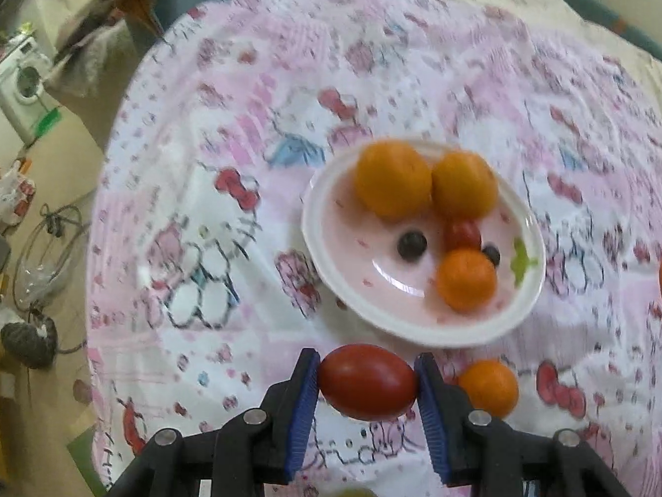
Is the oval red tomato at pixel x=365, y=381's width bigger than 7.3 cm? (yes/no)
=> no
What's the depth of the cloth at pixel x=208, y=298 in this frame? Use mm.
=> The cloth at pixel x=208, y=298 sits about 188 mm away.
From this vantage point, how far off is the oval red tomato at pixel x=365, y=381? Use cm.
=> Estimated at 10.4 cm.
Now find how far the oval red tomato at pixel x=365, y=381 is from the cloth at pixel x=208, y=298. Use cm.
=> 13.8 cm
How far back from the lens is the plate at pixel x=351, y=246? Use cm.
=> 23.3 cm from the camera.
